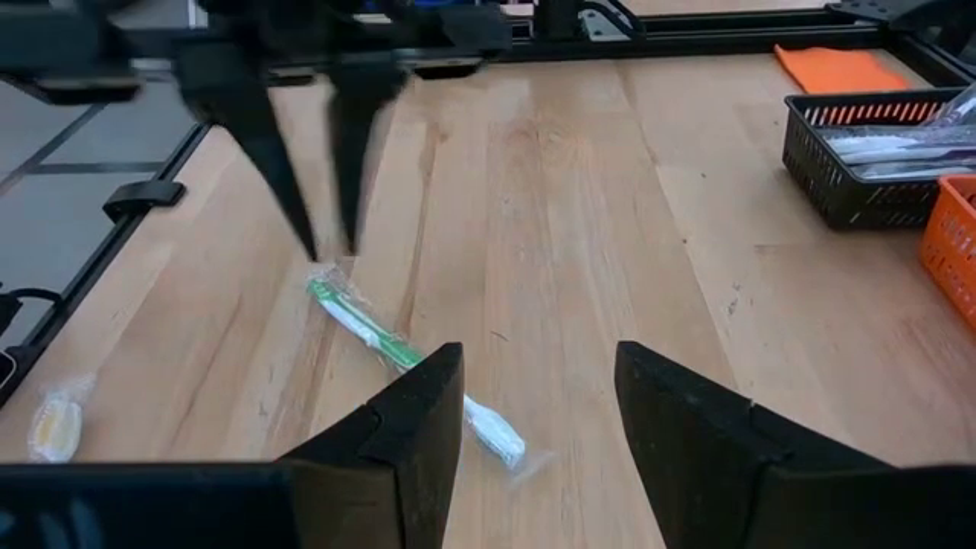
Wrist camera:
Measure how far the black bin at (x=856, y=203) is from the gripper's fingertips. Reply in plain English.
The distance separating the black bin at (x=856, y=203) from the fingertips is 0.331 meters.
